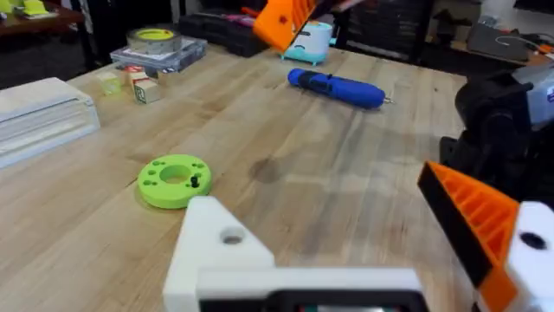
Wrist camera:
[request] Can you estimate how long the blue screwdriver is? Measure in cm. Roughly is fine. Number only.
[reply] 21
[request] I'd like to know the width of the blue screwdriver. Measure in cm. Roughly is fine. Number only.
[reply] 4
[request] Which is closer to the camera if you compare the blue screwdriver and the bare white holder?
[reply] bare white holder
